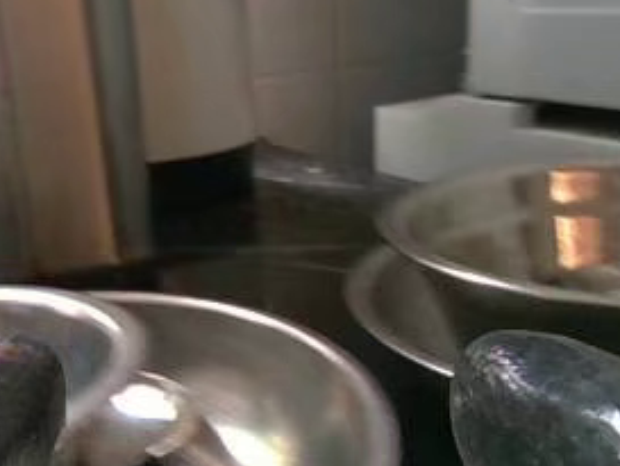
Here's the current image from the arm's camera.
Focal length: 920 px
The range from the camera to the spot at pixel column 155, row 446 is 209 mm.
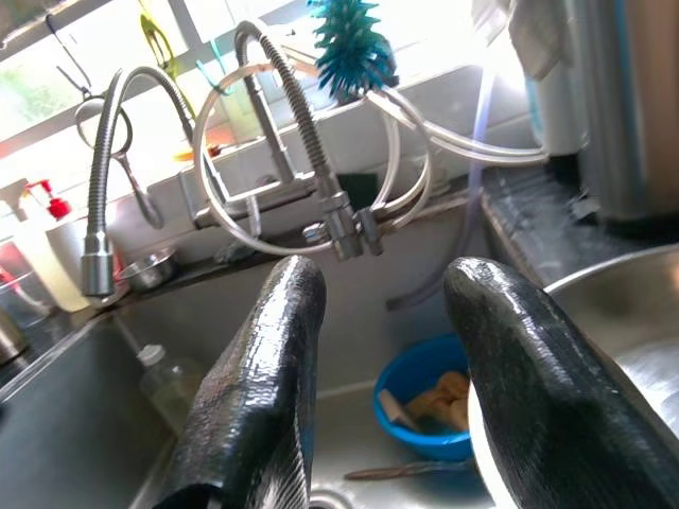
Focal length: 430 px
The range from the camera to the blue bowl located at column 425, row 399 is 502 mm.
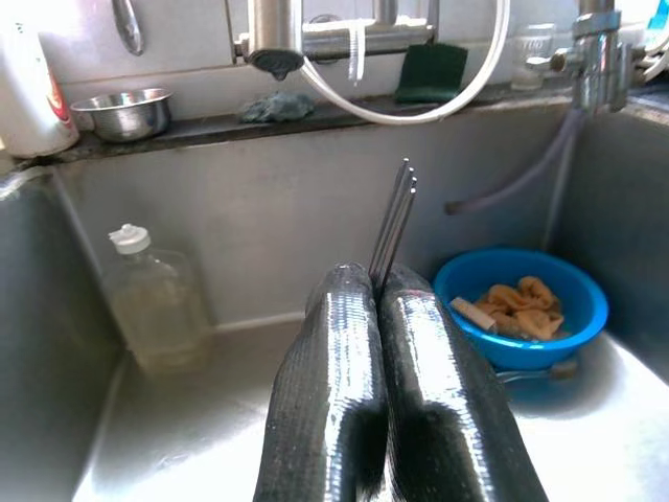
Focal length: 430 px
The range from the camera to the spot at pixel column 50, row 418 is 309 mm.
